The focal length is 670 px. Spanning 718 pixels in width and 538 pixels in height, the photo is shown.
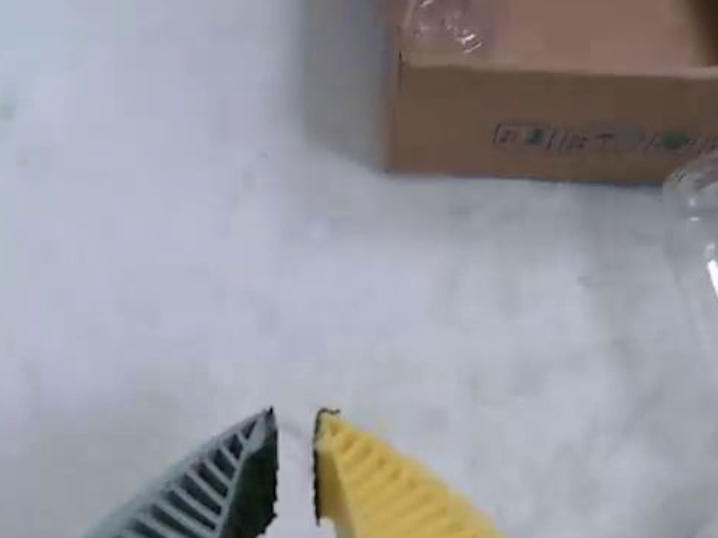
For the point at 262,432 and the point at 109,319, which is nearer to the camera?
the point at 262,432

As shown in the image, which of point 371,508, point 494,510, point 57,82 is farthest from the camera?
point 57,82

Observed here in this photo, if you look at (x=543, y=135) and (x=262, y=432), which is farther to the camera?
(x=543, y=135)

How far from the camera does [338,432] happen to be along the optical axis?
0.123m

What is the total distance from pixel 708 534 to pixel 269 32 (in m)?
0.228

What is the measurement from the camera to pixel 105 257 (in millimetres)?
223

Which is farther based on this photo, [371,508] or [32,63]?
[32,63]

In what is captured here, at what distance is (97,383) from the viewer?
0.203 metres

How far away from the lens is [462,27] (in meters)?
0.269

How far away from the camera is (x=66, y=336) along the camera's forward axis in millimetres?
210

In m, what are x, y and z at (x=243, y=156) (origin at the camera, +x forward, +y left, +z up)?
(0.242, 0.042, 0.041)

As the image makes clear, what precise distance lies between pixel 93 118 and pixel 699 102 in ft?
0.685

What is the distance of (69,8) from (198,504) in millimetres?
250

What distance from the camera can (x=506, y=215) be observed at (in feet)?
0.762

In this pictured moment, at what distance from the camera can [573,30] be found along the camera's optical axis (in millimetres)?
276

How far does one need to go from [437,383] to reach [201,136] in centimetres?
12.4

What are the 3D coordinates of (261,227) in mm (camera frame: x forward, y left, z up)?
(227, 33, 14)

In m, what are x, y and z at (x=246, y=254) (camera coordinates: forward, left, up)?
(0.223, 0.038, 0.005)

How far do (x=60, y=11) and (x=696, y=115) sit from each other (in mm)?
244

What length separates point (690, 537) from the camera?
0.188 m

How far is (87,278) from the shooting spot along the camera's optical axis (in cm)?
22.0

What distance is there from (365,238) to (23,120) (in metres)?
0.139

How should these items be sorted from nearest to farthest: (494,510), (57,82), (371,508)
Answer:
(371,508), (494,510), (57,82)
